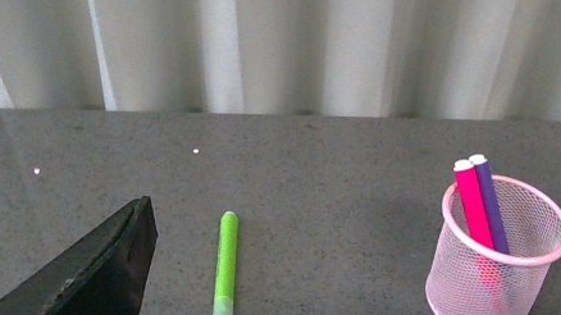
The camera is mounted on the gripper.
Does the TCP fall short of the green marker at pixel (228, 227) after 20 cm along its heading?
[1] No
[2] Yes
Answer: [2]
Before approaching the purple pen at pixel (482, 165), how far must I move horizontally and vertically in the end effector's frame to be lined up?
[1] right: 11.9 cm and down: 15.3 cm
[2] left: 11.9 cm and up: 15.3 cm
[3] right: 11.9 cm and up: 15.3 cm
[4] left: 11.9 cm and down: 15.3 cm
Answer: [1]
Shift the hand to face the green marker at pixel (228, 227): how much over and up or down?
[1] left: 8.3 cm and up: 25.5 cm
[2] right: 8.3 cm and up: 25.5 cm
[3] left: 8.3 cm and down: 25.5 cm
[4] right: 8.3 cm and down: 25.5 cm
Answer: [3]
